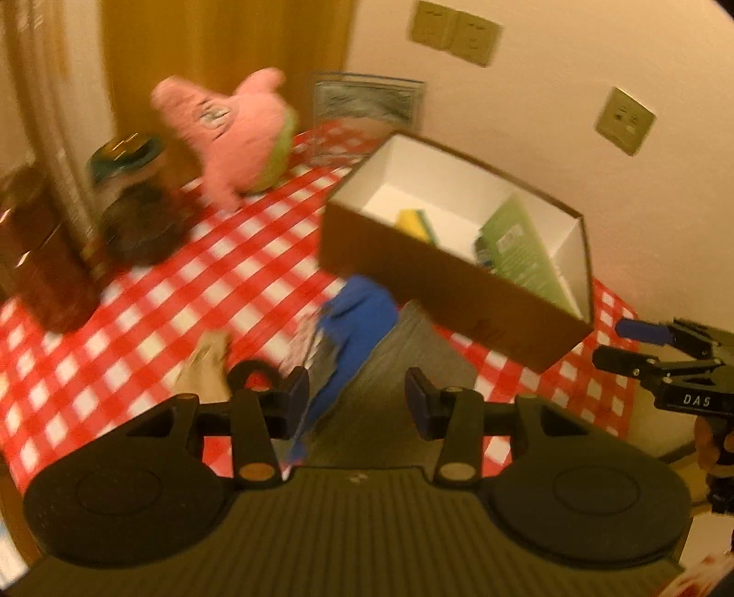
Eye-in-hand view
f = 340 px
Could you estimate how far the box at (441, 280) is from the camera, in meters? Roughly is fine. 0.37 meters
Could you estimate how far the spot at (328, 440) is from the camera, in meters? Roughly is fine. 0.29 meters
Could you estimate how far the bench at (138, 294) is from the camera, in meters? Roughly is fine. 0.38 meters
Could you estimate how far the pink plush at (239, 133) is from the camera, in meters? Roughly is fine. 0.42 meters
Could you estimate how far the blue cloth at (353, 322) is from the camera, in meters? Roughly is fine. 0.36 meters
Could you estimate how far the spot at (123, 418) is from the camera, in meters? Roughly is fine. 0.28 meters
